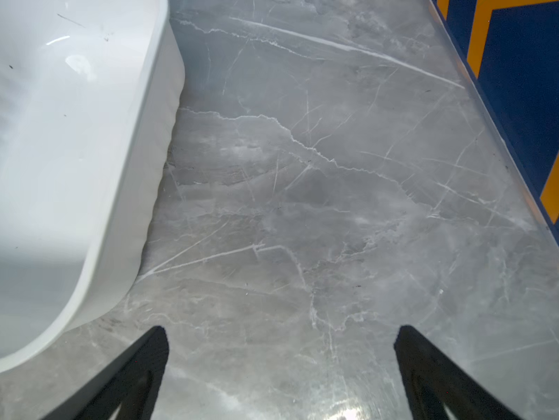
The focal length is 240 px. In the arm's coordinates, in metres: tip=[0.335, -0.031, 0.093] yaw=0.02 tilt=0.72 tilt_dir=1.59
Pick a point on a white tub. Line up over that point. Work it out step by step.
White tub: at (68, 73)
Going straight down, the gripper lands at: (279, 306)
Offset right in the picture ~ -0.189 m
Offset up in the picture ~ 0.186 m
Picture right, in the arm's axes = (cos(yaw), sin(yaw)) = (cos(0.02), sin(0.02)) = (1.000, 0.020)
Picture up, in the arm's axes = (-sin(yaw), cos(yaw)) = (-0.020, 1.000)
Move = offset right * picture right + offset up * picture up = -0.189 * (1.000, 0.020) + 0.186 * (-0.020, 1.000) = (-0.193, 0.182) m
New position = tip + move = (0.335, -0.031) + (-0.193, 0.182) = (0.142, 0.151) m
Length of the move = sqrt((-0.193)**2 + 0.182**2) = 0.265 m
Lined up before moving (within 0.02 m)? 0.265 >= 0.02, so no
